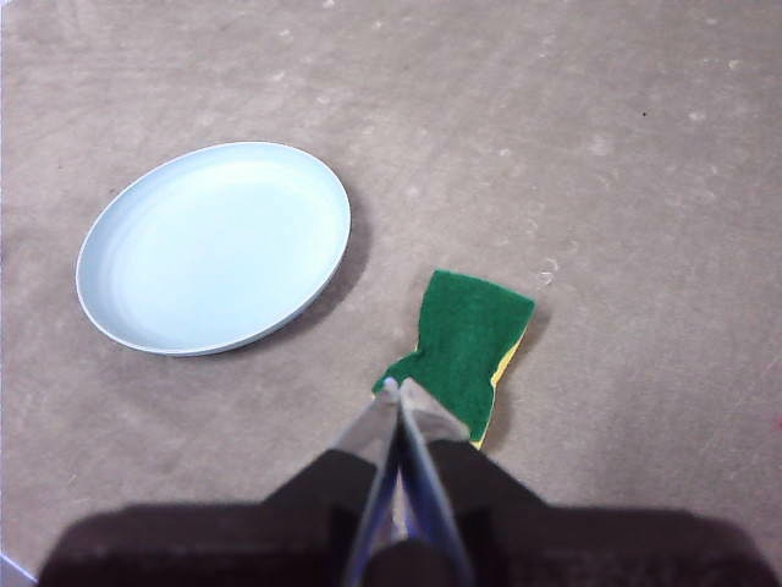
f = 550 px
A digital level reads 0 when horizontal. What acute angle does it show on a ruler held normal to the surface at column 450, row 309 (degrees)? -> 74°
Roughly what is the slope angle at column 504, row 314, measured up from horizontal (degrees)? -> 25°
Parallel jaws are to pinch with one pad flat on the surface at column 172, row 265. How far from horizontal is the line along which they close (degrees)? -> 88°
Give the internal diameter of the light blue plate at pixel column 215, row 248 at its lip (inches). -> 7.5 inches
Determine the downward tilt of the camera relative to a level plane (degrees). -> 54°
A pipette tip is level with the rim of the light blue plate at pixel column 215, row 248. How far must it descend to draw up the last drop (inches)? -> 0.8 inches
